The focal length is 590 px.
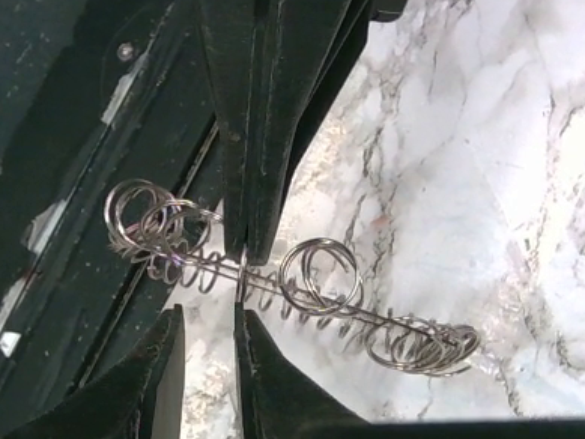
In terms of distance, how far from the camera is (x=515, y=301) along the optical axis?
32.0 cm

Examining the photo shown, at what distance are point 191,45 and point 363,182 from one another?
0.145 metres

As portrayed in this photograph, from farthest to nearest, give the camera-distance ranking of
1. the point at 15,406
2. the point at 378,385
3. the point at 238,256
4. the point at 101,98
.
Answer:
1. the point at 101,98
2. the point at 15,406
3. the point at 378,385
4. the point at 238,256

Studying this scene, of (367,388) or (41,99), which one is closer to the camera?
(367,388)

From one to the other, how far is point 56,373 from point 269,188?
0.272 meters

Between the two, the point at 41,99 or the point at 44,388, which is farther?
the point at 41,99

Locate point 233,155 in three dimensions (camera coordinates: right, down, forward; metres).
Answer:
(-0.014, -0.015, 0.141)

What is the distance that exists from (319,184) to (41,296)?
0.189m

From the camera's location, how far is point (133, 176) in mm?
371

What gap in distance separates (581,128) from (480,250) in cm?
8.5

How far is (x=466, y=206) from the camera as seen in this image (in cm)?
33.5

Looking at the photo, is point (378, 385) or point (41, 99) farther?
point (41, 99)

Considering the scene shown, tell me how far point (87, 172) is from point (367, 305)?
196 mm

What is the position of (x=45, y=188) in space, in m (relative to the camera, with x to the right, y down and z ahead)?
(-0.163, -0.021, 0.376)

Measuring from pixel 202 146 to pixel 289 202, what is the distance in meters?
0.068

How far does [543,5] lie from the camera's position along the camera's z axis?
1.159ft

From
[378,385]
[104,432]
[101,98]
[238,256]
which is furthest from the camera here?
[101,98]

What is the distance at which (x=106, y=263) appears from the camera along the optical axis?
0.362 m

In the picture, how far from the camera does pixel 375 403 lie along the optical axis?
31.9cm

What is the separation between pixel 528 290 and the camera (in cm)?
32.0

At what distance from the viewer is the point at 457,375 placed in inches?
12.44

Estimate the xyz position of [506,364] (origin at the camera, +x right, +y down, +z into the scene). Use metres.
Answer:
(0.110, 0.075, 0.314)

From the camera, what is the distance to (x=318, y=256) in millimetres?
342
